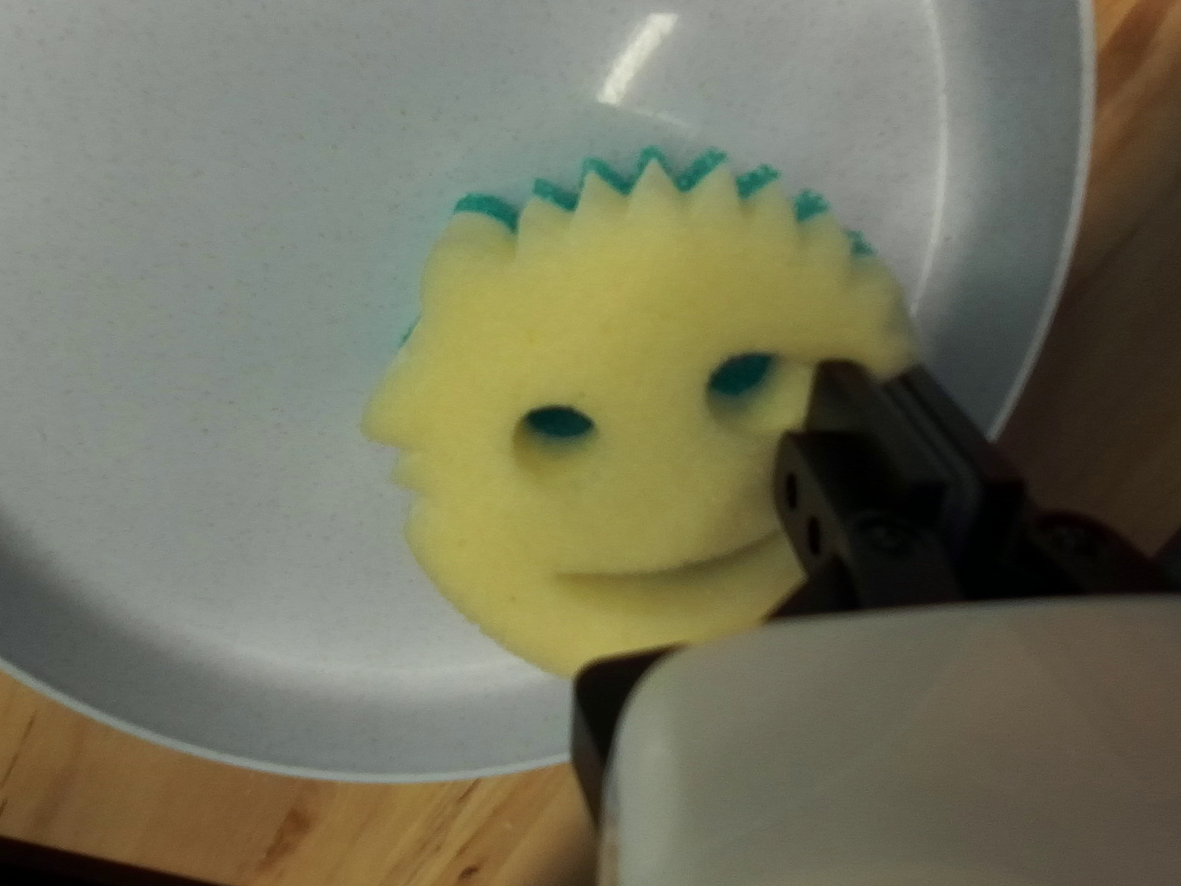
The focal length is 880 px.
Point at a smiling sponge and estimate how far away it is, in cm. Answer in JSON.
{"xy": [621, 396], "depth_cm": 15.2}
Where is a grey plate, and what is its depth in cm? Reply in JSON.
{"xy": [143, 298], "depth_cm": 17.6}
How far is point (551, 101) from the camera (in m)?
0.17
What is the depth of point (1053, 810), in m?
0.06
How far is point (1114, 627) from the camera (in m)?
0.08
